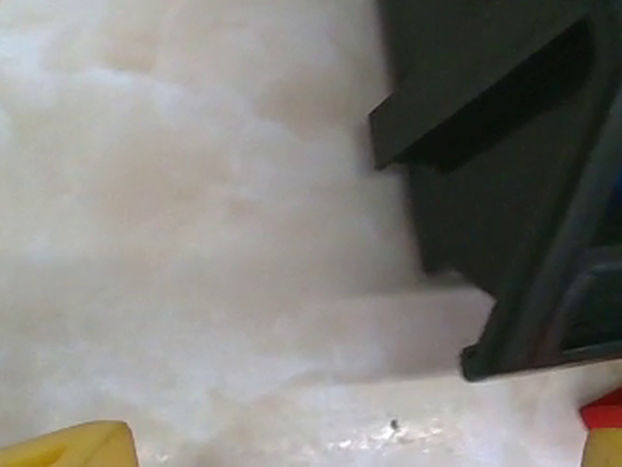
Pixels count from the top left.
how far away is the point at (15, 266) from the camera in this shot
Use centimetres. approximately 14.1cm
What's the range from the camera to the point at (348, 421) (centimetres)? approximately 16.1cm
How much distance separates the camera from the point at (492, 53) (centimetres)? approximately 12.8cm
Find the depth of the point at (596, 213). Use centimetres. approximately 11.6cm
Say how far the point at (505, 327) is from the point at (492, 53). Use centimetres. approximately 4.9cm
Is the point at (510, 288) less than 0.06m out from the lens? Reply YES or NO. NO
